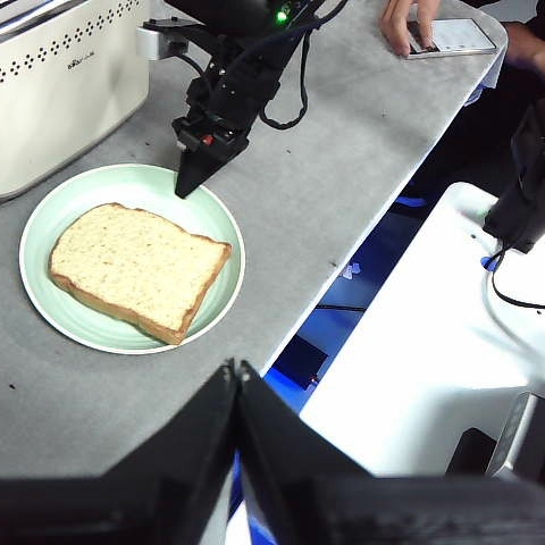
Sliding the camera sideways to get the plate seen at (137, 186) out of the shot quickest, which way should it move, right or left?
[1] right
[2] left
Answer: 1
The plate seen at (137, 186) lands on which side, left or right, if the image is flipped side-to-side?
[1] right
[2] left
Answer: 1
